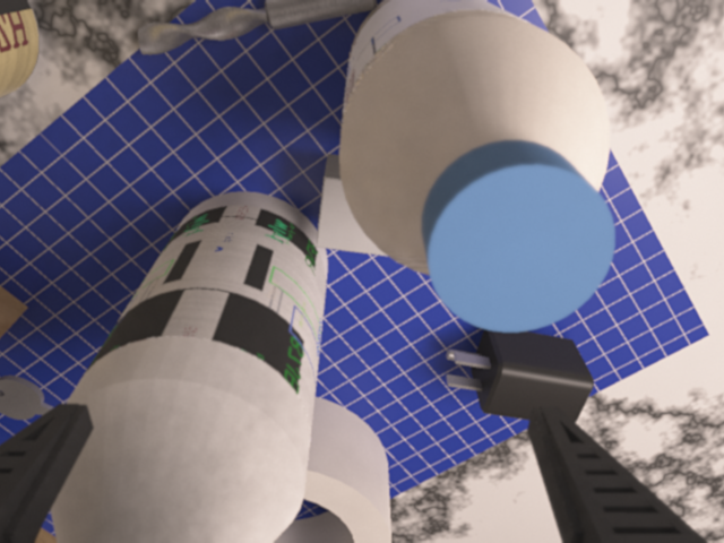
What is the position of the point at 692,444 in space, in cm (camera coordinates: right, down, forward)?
(17.8, 9.3, 32.1)

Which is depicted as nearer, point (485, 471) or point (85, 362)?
point (85, 362)

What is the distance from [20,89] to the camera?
233mm

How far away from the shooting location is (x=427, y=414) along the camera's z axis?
310 millimetres

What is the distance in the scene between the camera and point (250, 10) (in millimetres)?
210

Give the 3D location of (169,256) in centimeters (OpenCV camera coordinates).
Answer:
(-6.6, -0.5, 21.1)

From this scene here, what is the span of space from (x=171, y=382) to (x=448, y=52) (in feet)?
0.317

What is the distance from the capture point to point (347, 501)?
0.890ft

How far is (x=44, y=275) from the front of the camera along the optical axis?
271 mm

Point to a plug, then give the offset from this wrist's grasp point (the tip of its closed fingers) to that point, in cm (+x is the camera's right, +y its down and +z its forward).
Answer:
(525, 373), offset (8.0, 1.2, 12.2)

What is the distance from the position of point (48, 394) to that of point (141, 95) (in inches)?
6.33

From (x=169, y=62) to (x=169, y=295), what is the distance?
0.098 m

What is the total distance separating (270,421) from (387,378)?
6.01 inches

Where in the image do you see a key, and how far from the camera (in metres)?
(17, 398), 0.300 metres

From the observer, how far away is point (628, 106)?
23.5 cm

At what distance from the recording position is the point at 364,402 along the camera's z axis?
0.306 meters

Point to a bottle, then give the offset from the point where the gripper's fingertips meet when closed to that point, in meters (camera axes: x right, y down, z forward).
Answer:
[497,197], offset (0.031, -0.043, -0.041)

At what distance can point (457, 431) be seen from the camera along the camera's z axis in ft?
1.035
